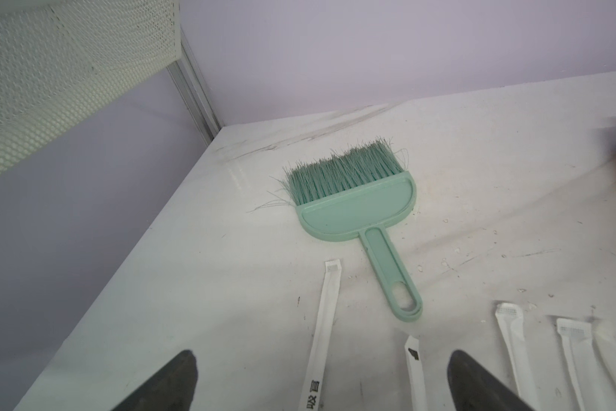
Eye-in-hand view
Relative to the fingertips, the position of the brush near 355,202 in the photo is higher.
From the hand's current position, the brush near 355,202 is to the right.
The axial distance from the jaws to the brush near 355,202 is 16.4 cm.
